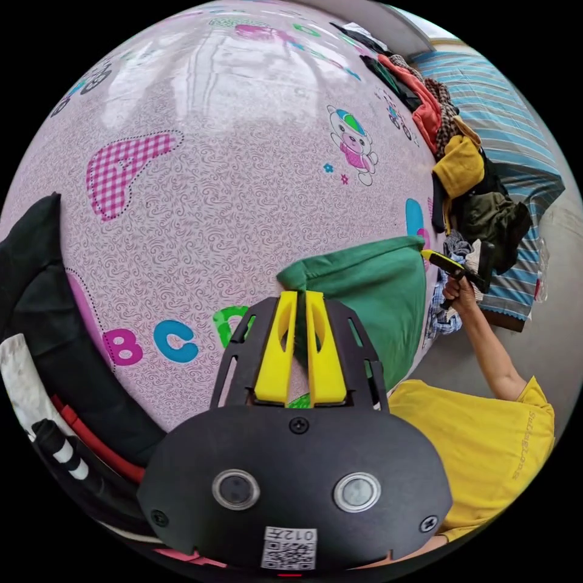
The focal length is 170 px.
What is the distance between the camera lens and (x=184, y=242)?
11.4 centimetres

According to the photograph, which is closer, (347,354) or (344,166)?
(347,354)

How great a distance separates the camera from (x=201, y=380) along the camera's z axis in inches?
5.55

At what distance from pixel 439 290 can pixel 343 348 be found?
0.60 meters

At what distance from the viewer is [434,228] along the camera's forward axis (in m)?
0.40

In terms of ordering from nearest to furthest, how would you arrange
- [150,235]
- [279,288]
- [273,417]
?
[273,417] → [150,235] → [279,288]

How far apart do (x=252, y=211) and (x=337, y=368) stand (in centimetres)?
14.0

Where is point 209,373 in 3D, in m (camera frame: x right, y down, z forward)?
(-0.082, 0.074, 0.143)

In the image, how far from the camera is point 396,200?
260mm

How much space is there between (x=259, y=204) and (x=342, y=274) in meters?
0.12

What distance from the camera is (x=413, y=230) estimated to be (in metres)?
0.31

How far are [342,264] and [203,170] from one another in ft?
0.57

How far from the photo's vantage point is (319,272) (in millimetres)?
186

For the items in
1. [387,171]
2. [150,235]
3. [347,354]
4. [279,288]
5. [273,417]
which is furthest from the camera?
[387,171]

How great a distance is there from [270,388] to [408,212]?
1.332 ft

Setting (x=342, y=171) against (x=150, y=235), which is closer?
(x=150, y=235)

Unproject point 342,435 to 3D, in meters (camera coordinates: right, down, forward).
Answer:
(0.016, 0.044, 0.043)

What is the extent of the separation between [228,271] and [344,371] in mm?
117

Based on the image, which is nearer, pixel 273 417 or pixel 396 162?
pixel 273 417

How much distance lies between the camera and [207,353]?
14.0cm

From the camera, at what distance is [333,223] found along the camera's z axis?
190mm

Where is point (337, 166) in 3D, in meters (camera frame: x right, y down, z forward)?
(0.057, -0.169, 0.179)

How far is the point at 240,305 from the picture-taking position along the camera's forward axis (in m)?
0.15
